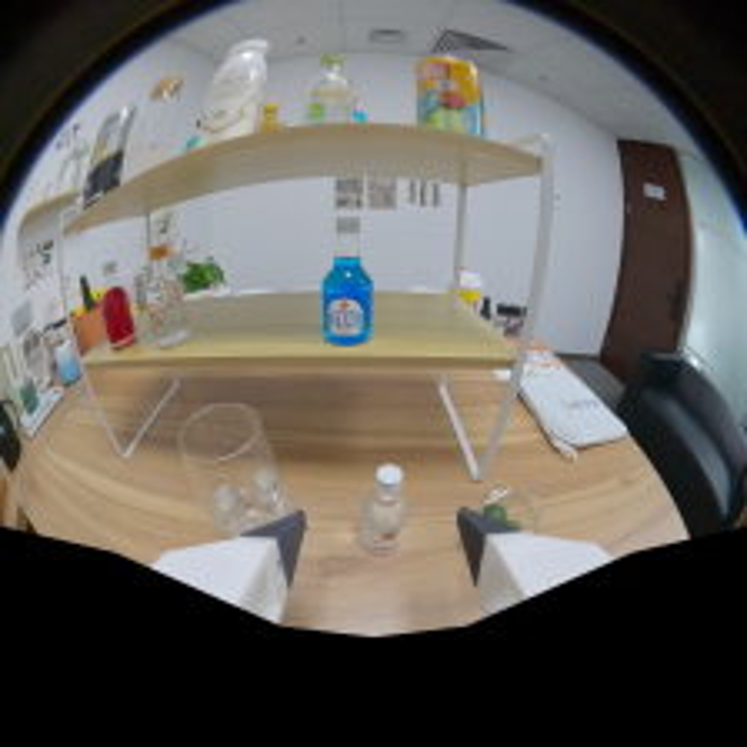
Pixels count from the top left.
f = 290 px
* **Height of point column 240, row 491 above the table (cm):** 10.7
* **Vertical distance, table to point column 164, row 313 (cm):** 19.4
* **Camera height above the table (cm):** 25.7
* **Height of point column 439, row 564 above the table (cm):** 0.0
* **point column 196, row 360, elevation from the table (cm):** 15.5
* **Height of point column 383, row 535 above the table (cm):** 4.0
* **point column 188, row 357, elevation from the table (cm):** 15.8
